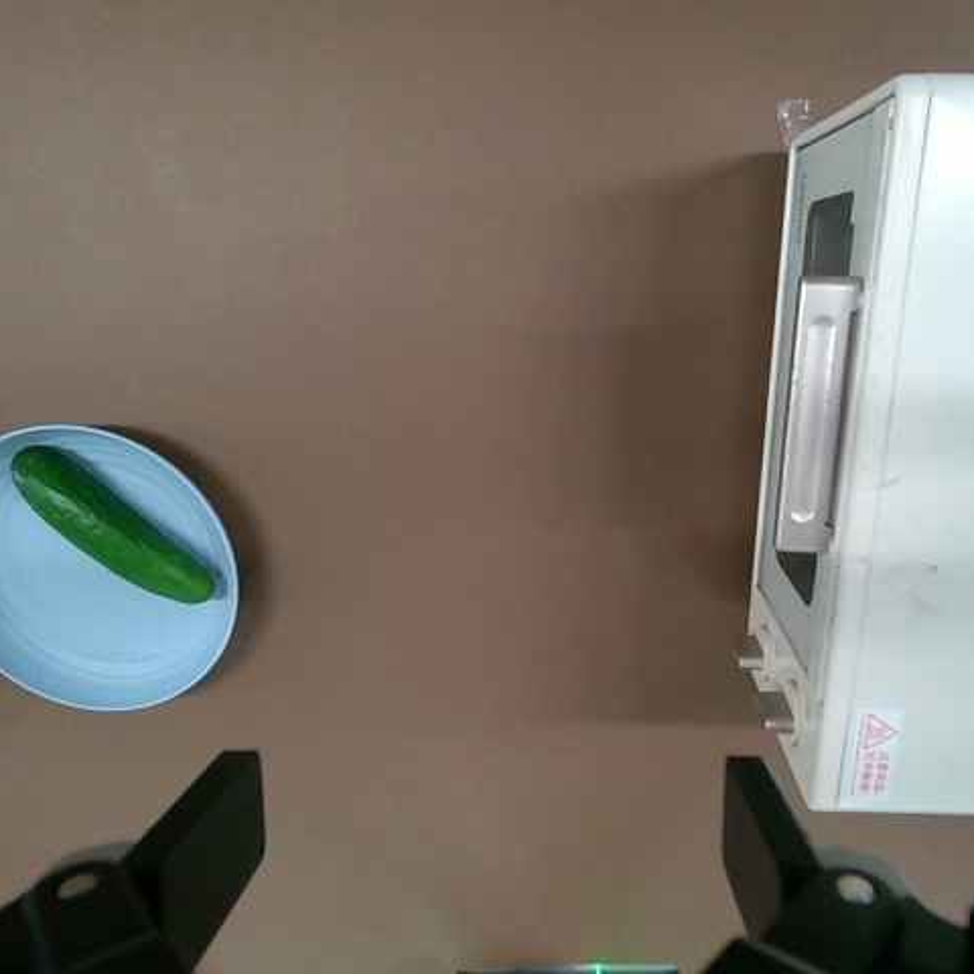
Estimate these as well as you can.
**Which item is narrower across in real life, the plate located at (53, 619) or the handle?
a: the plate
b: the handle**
b

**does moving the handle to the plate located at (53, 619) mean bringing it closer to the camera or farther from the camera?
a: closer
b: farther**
b

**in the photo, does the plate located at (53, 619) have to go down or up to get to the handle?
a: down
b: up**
b

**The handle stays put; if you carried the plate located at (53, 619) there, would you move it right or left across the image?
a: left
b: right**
b

